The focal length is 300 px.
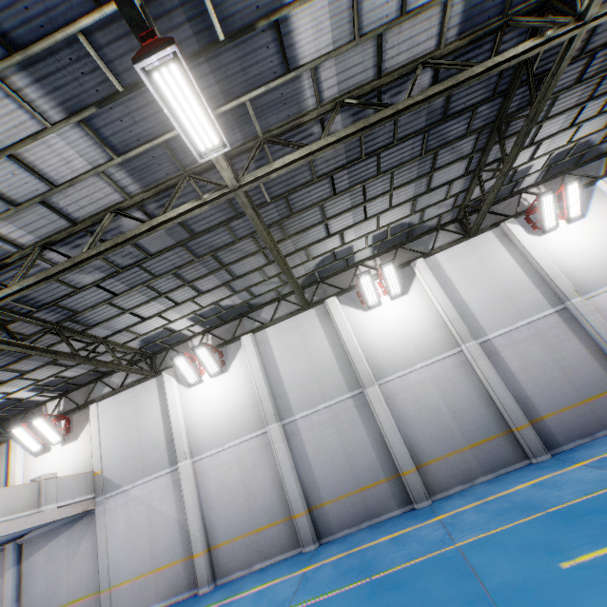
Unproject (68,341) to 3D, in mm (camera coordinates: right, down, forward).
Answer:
(-7810, 1252, 10142)

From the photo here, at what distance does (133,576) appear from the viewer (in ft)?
36.5

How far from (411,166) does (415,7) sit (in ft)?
13.6

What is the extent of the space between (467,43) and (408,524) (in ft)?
40.1

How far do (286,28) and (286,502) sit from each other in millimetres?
13158

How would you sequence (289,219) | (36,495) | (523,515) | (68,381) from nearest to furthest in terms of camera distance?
(523,515) < (289,219) < (36,495) < (68,381)

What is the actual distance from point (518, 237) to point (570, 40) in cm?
725

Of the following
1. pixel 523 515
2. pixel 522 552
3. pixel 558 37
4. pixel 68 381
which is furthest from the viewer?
pixel 68 381

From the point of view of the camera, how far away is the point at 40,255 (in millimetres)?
7189

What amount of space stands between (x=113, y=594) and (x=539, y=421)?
16181 millimetres

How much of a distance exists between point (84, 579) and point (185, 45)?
17.4m

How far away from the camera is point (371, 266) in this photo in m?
13.4

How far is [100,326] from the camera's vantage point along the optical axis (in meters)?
11.0

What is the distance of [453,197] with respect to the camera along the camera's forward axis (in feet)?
38.4

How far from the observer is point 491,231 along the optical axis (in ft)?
41.9

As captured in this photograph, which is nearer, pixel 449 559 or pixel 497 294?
pixel 449 559

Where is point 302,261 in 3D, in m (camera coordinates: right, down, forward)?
(-0.05, -1.66, 11.97)

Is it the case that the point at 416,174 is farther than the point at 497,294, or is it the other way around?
the point at 497,294

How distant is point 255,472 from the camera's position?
1146 centimetres

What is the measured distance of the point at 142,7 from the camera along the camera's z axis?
433cm

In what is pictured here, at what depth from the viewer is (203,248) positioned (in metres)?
9.38

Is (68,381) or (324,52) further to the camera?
(68,381)

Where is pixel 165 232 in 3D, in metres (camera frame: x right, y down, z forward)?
(-3.77, -1.93, 8.29)
